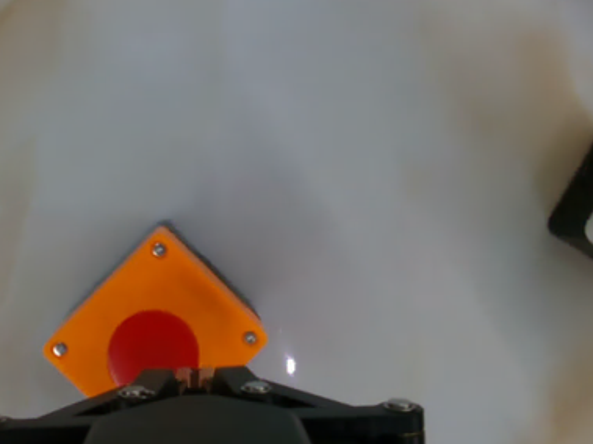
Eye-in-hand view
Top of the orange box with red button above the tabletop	9 cm
